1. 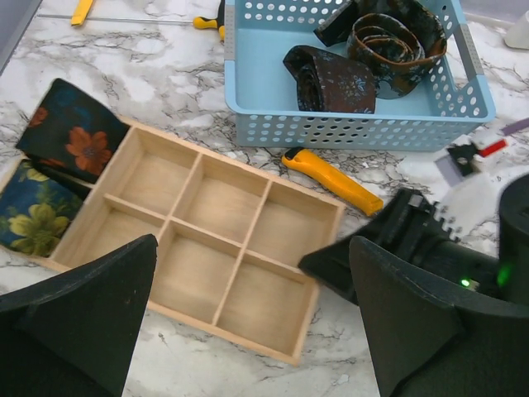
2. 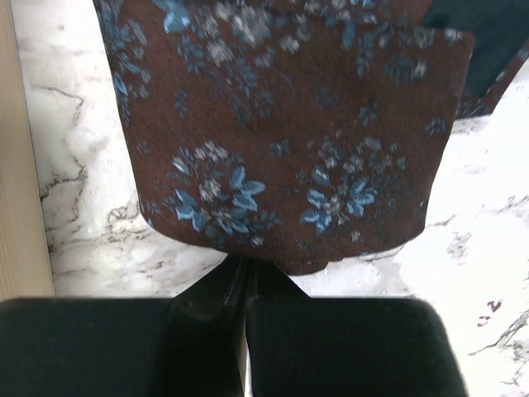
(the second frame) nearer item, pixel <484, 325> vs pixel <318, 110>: pixel <318, 110>
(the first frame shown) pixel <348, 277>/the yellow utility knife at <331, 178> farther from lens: yellow utility knife at <331, 178>
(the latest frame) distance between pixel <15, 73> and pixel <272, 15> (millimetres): 101
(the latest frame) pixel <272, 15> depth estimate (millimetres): 69
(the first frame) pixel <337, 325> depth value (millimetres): 337
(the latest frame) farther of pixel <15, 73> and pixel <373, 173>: pixel <15, 73>
